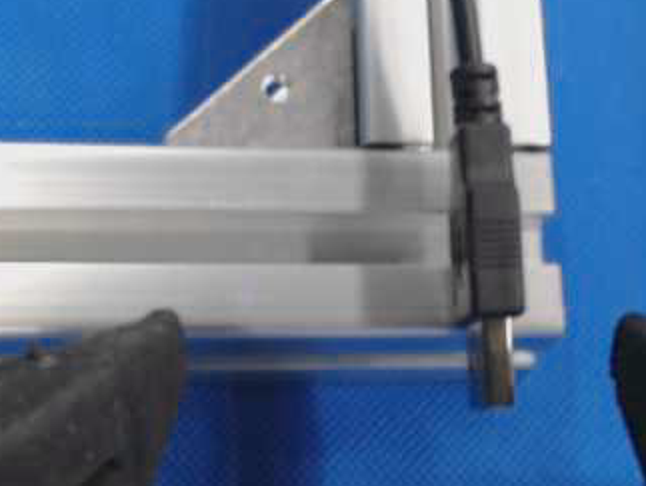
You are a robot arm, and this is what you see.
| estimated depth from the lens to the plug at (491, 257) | 174 millimeters |
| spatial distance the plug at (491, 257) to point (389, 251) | 30 millimeters |
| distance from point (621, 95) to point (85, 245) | 102 millimeters |
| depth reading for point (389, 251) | 200 millimeters |
